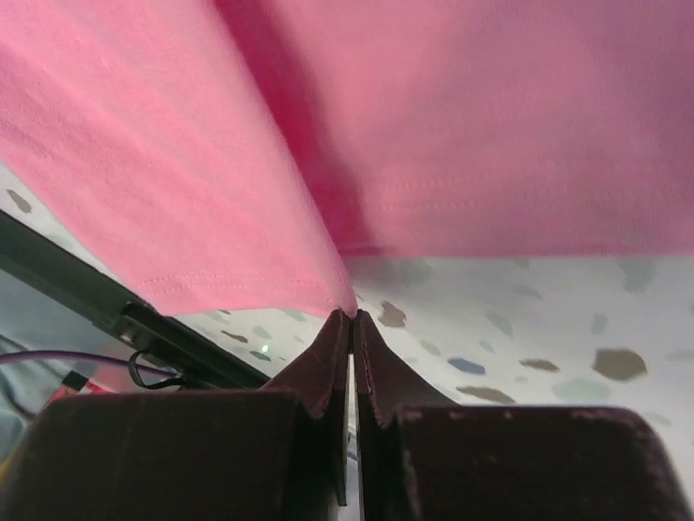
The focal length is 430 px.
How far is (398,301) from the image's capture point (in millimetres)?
160

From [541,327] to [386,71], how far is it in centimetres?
9.5

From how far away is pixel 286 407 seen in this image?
3.5 cm

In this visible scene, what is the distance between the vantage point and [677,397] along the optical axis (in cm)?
14.2

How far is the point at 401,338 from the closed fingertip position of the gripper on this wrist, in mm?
41

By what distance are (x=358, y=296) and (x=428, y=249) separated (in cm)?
4.8

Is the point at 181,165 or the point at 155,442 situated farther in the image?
the point at 181,165

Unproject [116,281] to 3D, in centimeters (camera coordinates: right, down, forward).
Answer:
(-15.1, 0.9, 26.8)

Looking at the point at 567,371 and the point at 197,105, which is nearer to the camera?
the point at 197,105

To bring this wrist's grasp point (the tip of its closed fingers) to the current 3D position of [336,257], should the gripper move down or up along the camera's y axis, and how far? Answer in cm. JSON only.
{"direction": "up", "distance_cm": 2.1}

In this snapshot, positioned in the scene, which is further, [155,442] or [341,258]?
[341,258]

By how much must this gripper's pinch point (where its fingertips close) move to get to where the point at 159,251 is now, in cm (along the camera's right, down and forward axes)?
(-8.6, -2.5, 4.0)

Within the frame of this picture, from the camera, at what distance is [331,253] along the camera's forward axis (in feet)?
0.462

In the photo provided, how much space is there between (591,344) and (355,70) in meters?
0.111

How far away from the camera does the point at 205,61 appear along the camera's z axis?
10.5cm

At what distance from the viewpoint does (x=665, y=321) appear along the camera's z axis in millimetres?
116

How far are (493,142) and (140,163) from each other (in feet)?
0.398

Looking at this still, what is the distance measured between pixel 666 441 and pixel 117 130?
235mm

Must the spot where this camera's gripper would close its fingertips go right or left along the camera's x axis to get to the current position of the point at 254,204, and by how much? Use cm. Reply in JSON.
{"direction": "left", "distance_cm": 3.3}

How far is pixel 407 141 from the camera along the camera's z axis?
0.341 ft

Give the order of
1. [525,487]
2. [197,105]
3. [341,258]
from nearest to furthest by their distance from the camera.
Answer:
[525,487] < [197,105] < [341,258]

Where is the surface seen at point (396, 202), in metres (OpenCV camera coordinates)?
(0.011, -0.018, 0.119)

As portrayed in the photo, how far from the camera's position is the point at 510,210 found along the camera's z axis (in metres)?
0.107

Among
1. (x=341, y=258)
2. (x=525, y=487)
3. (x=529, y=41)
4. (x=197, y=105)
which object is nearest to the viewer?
(x=525, y=487)

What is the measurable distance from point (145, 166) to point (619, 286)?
15.6 cm

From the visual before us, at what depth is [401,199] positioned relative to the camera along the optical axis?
0.387ft

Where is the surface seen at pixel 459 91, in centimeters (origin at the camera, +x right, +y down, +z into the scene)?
(2.2, -3.7, 8.9)
